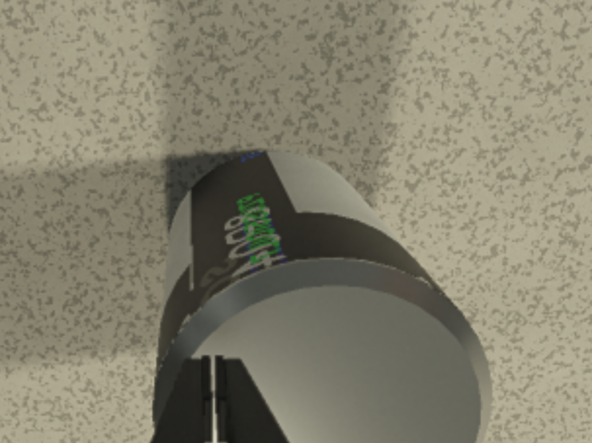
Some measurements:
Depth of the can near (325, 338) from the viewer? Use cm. 13.5 centimeters
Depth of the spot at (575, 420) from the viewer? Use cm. 28.9 centimeters
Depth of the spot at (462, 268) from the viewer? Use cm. 26.0 centimeters
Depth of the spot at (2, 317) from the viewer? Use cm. 23.8 centimeters
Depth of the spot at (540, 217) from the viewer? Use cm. 25.7 centimeters
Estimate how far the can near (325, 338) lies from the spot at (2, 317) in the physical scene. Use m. 0.158 meters
